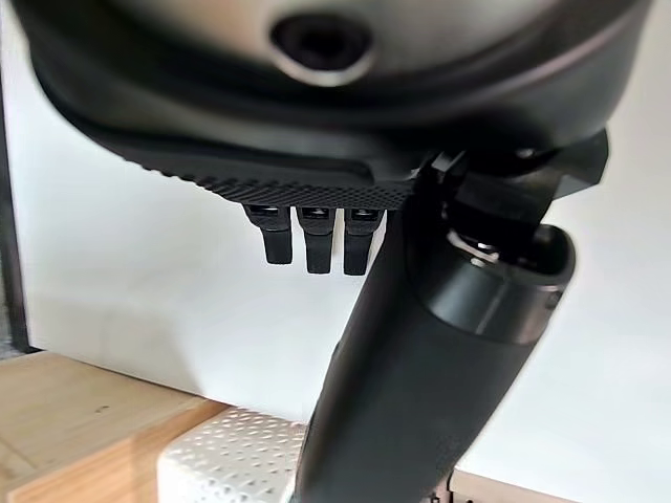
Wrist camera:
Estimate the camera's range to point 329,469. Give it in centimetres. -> The camera is 8.5 centimetres from point 329,469.
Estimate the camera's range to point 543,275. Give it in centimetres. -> The camera is 5.9 centimetres from point 543,275.
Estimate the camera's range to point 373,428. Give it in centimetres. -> The camera is 7.6 centimetres from point 373,428.
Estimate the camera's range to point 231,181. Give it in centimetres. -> The camera is 7.6 centimetres from point 231,181.
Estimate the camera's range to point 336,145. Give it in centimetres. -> The camera is 6.0 centimetres from point 336,145.
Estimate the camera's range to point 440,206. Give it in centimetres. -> The camera is 6.1 centimetres from point 440,206.
